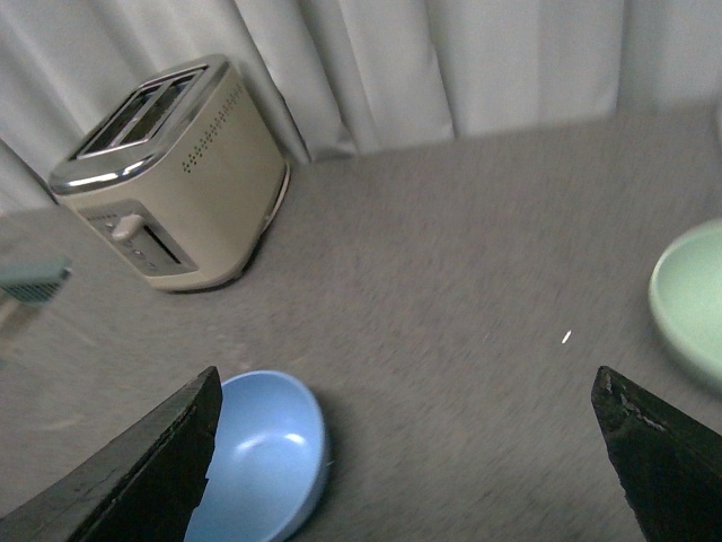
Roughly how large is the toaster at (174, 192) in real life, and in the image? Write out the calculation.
Actual size ≈ 23.7 cm
Edges: (118, 251), (255, 109)
Size in pixels = √((255 − 118)² + (251 − 109)²) = 197 px
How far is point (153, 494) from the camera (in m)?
0.073
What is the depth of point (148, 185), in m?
0.431
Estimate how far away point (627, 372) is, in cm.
30.7
